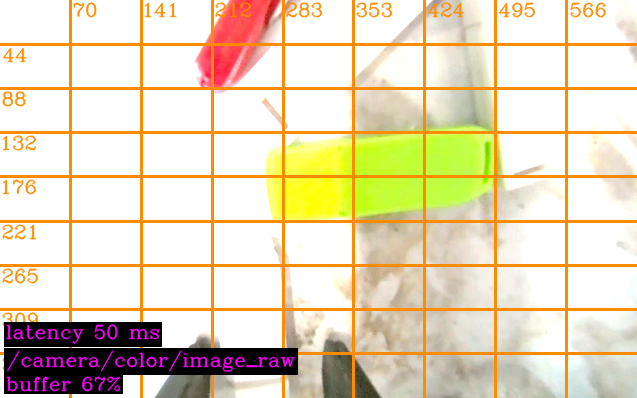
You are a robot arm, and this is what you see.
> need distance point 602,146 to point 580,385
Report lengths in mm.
76 mm
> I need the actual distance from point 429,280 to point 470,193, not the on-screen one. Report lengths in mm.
29 mm
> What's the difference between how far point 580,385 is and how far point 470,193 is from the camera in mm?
38 mm
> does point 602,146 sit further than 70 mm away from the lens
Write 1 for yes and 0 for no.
1
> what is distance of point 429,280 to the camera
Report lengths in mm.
102 mm
